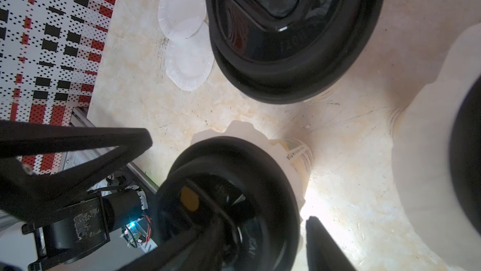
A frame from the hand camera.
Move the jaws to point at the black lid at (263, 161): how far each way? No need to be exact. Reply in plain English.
Centering the claw on the black lid at (263, 161) means moving it 0 centimeters to the left and 3 centimeters up.

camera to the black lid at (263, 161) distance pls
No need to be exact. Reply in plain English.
The z-distance from the camera to the black lid at (263, 161) is 9 centimeters.

